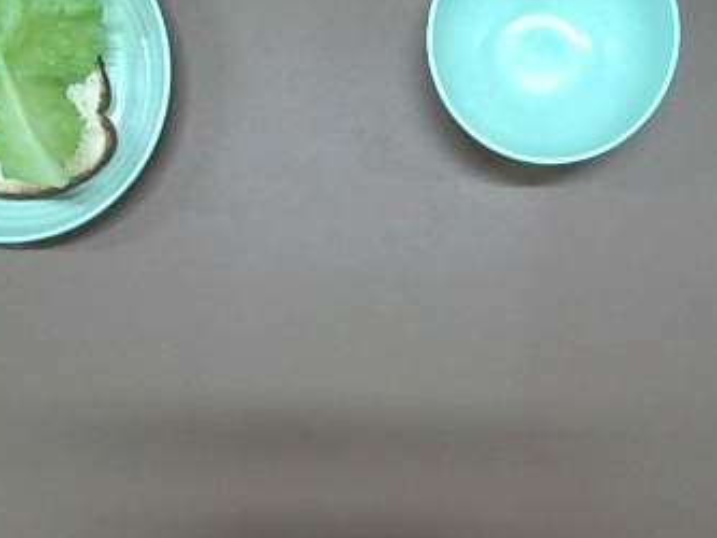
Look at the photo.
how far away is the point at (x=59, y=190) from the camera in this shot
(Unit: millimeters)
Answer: 503mm.
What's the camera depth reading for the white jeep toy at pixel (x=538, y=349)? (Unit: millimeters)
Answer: I can't spot any white jeep toy.
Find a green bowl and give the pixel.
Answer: (x=552, y=37)
